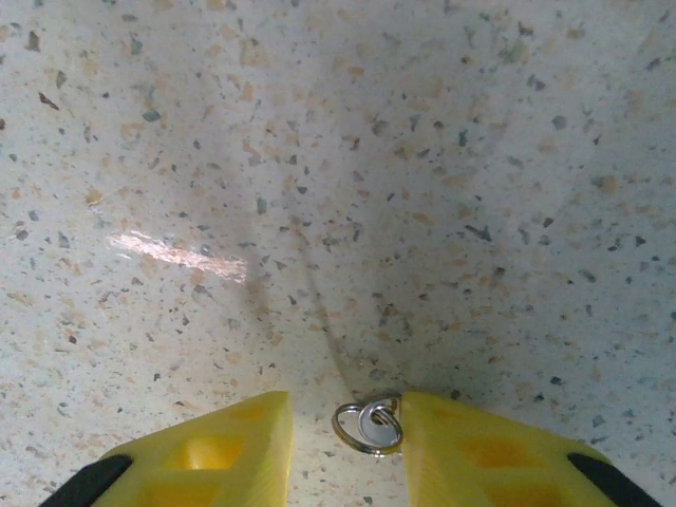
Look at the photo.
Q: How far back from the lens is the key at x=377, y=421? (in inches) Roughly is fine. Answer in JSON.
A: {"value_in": 4}
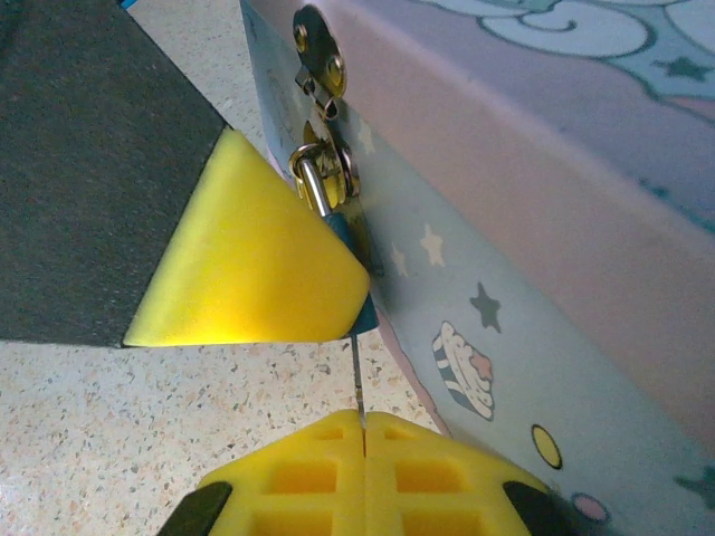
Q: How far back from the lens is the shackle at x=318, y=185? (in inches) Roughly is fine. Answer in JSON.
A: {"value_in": 4}
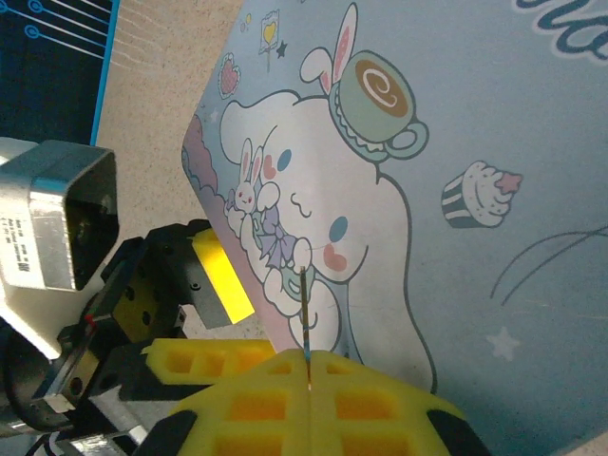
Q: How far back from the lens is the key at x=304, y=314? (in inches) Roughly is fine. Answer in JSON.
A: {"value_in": 4}
